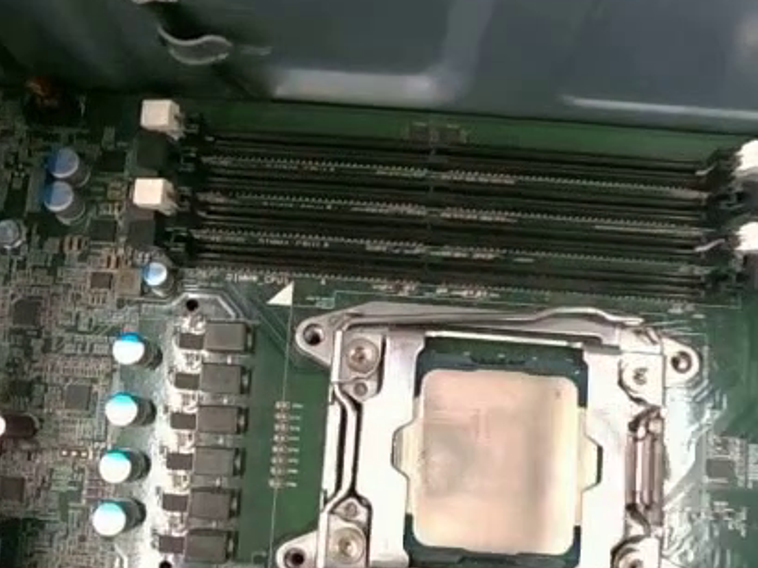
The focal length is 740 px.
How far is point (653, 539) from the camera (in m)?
0.18
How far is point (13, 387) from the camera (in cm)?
18.5
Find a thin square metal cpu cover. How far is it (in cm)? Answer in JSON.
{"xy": [490, 443], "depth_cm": 17.7}
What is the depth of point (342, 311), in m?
0.19
